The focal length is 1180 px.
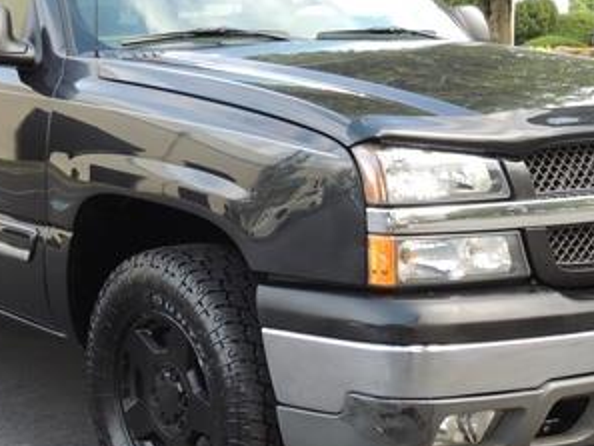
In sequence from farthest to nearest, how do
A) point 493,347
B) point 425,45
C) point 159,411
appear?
1. point 425,45
2. point 159,411
3. point 493,347

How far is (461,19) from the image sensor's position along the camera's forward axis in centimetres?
480

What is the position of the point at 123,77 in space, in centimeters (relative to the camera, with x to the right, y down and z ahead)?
(-51, -43, 345)

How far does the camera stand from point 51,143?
143 inches

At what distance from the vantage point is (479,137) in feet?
9.10

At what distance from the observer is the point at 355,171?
2.73 m

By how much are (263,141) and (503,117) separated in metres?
0.59

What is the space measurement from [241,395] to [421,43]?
1.61m

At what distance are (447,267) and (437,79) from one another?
0.71 m

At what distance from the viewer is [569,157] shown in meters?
2.92

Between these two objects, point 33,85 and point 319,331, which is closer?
point 319,331

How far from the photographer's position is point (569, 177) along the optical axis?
2.91 m

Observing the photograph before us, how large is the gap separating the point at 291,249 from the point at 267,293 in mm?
129

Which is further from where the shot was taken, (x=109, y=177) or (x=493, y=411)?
(x=109, y=177)

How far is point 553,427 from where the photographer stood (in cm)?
294

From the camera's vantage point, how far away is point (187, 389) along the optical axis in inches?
127

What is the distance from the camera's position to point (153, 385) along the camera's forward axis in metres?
3.37

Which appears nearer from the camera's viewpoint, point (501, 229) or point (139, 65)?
point (501, 229)

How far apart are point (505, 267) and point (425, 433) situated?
1.42ft

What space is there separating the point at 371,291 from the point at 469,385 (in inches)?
12.1

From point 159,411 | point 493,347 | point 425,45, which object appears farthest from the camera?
point 425,45

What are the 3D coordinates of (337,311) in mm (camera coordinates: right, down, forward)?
(93, 205, 2740)

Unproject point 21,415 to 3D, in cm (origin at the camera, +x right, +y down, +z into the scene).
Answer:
(-106, 74, 448)
